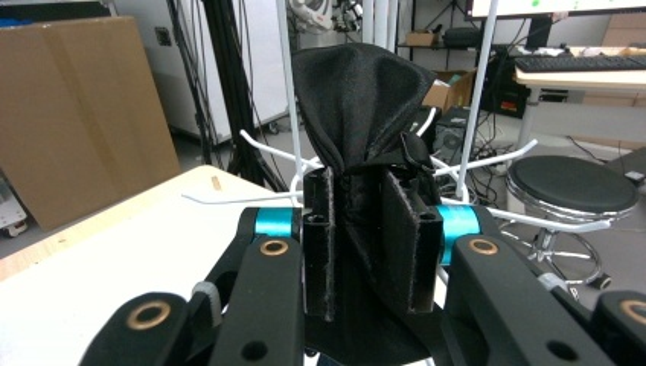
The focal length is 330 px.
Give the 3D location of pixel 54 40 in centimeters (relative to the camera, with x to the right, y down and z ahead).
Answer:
(-120.3, -63.5, 147.1)

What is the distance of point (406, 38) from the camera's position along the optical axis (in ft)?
9.497

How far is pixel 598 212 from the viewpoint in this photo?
839 millimetres

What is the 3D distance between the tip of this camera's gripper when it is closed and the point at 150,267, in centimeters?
41.8

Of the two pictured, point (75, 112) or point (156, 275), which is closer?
point (156, 275)

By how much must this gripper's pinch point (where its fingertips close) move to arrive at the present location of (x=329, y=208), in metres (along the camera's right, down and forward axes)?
(-0.007, 0.000, -0.026)

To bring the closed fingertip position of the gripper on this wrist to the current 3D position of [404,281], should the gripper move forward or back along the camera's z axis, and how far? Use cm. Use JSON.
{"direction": "back", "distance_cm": 2.7}

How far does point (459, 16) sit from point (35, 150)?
302.7 centimetres

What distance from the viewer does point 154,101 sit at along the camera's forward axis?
6.199ft

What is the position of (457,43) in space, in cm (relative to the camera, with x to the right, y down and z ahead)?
(105.2, -108.4, 257.3)

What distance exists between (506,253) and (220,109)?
2.083 metres

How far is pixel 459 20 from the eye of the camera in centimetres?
275.9

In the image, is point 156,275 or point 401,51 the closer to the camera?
point 156,275

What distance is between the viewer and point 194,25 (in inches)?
52.05

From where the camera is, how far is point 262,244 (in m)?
0.071

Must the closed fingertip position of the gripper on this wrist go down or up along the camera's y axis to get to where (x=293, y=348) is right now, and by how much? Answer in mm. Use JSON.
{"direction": "down", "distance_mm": 17}

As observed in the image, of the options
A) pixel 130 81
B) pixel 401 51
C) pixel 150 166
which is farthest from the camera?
pixel 401 51

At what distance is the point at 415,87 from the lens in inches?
4.65

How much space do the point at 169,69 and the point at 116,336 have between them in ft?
7.991

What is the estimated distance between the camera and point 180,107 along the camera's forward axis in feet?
7.533

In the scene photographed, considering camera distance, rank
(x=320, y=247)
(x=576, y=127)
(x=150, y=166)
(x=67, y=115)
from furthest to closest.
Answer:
(x=150, y=166)
(x=67, y=115)
(x=576, y=127)
(x=320, y=247)

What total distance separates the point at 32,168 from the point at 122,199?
0.447 meters

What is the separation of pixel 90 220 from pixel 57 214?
59.68 inches

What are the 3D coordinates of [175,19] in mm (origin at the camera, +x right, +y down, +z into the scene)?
(-514, -571, 1150)

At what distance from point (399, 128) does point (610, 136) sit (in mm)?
1840

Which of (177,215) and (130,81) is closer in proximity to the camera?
(177,215)

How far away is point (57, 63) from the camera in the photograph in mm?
1503
